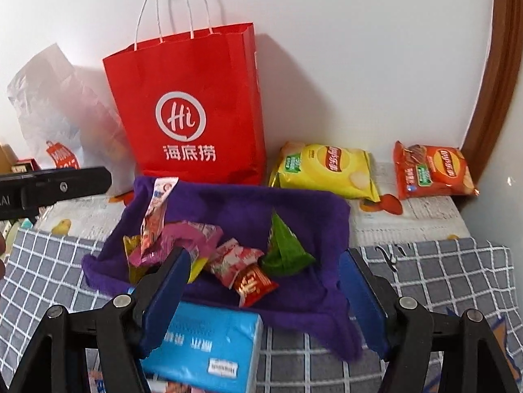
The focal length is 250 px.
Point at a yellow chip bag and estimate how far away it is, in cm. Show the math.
Location: (325, 169)
Edges: (277, 160), (373, 178)
Size in the image = sqrt((373 - 277)**2 + (178 - 160)**2) = 98 px
True size ~ 17.3 cm
Distance = focal length * true size / size in the image = 250 * 17.3 / 98 = 44.1 cm
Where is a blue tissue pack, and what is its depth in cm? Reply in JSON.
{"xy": [207, 349], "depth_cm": 19.1}
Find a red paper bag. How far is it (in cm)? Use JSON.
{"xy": [191, 112], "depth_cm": 34.5}
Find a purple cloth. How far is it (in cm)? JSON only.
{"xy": [313, 210], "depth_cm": 37.7}
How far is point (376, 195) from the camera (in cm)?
40.1
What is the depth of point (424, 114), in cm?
41.3
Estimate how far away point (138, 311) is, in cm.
6.6
